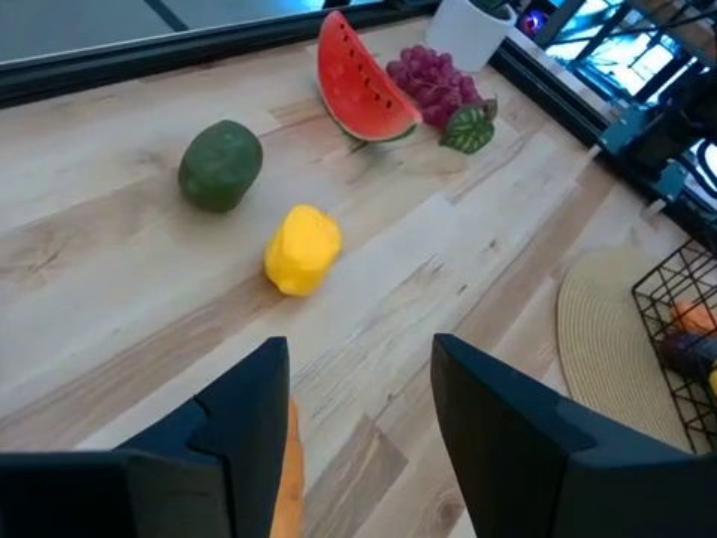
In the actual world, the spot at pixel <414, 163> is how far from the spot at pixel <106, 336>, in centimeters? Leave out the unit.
33.7
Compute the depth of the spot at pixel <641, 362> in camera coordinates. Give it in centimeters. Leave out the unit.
46.6
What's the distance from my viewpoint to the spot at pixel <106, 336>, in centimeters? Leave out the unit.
26.4
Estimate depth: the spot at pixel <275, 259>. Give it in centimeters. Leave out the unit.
30.9
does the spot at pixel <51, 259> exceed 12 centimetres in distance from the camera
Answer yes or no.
yes
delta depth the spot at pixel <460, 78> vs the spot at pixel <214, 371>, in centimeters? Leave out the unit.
27.2
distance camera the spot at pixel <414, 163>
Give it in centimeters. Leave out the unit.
49.4
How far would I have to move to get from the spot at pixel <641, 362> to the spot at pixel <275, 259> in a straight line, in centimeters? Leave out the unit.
36.2
